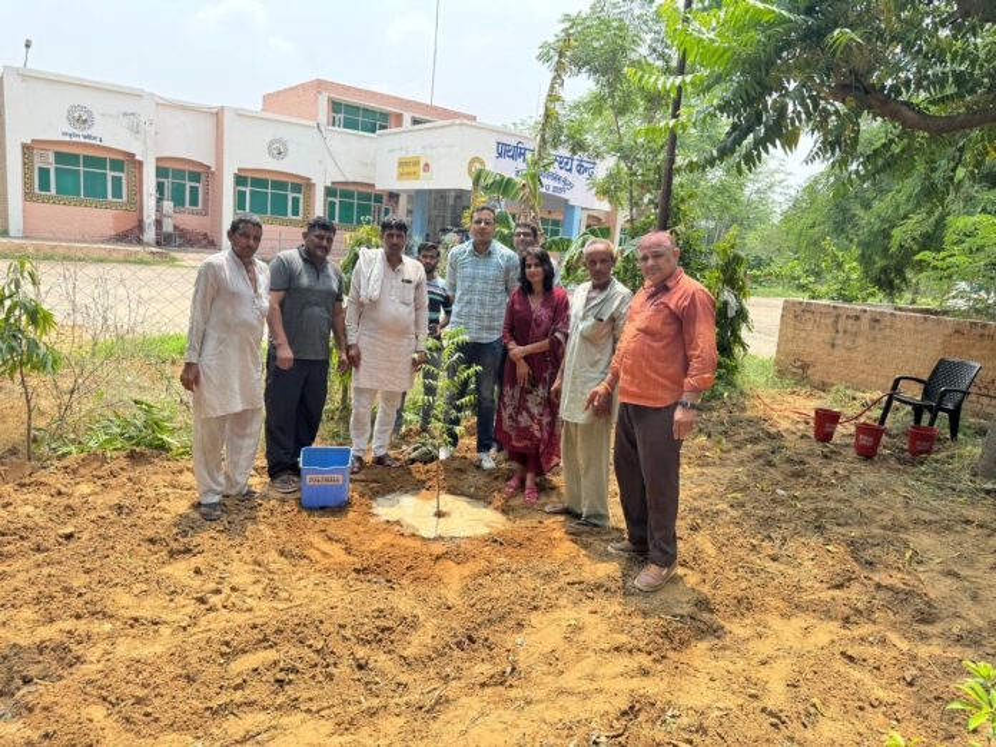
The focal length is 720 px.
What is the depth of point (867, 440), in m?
6.137
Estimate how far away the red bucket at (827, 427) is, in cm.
659.8
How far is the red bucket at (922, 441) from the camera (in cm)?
618.4
